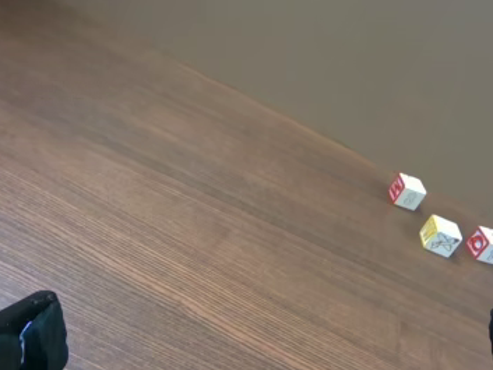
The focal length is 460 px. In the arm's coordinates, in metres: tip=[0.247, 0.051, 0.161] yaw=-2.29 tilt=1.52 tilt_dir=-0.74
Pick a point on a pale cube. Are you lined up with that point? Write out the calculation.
Pale cube: at (440, 232)
Spot straight below the gripper: below the image
Gap right in the image ≈ 0.242 m
Gap up in the image ≈ 0.314 m
Image right, in the arm's axes = (cos(yaw), sin(yaw)) = (cos(-2.29), sin(-2.29)) = (-0.659, -0.752)
Image up, in the arm's axes = (-sin(yaw), cos(yaw)) = (0.752, -0.659)
Move = gap right × image right + gap up × image up = 0.242 × (-0.659, -0.752) + 0.314 × (0.752, -0.659) = (0.077, -0.389) m
Goal = tip + move = (0.247, 0.051) + (0.077, -0.389) = (0.324, -0.338) m
Length of the move = √(0.077² + (-0.389)²) = 0.397 m
Lined up (within 0.02 m)? 0.397 ≥ 0.02, so no
